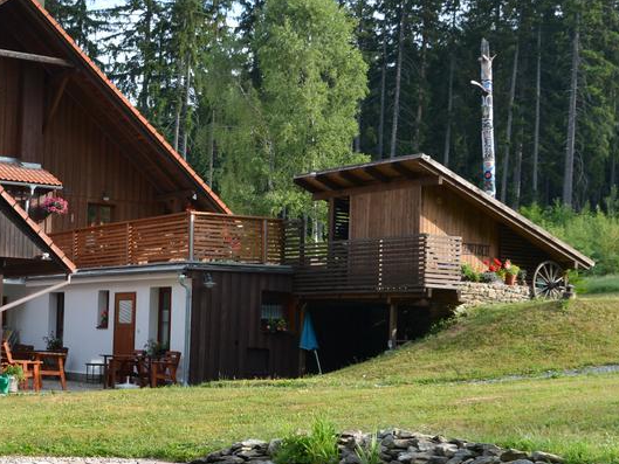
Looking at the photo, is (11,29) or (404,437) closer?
(404,437)

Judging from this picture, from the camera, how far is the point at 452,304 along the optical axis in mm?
24243

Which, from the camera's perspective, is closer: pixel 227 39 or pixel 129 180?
pixel 129 180

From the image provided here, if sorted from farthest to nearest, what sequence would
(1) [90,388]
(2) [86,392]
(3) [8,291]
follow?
(3) [8,291] → (1) [90,388] → (2) [86,392]

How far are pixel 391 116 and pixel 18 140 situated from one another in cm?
2806

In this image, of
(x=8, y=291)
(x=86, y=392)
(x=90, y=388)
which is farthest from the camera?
(x=8, y=291)

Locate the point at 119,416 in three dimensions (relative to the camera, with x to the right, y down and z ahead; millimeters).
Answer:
(-2689, 2634, 15561)

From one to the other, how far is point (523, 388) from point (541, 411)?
9.68 feet

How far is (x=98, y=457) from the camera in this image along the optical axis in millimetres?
12701

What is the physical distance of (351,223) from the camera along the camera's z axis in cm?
2661

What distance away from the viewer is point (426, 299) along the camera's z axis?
935 inches

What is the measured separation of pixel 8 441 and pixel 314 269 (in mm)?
12338

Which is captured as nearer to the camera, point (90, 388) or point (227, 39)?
point (90, 388)

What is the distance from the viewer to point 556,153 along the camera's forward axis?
5318cm

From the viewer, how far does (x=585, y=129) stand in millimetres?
51691

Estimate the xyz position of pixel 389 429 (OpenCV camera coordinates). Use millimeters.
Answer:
(942, 2364, 13401)

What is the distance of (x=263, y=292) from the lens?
977 inches

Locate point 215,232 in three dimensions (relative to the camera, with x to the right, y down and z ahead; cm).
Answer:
(-206, 0, 2450)

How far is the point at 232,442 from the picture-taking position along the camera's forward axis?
13.8 metres

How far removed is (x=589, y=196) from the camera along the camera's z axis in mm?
58032

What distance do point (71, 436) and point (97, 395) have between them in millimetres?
4620

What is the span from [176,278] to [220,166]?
23.8 m

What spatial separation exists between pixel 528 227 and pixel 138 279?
8864 millimetres
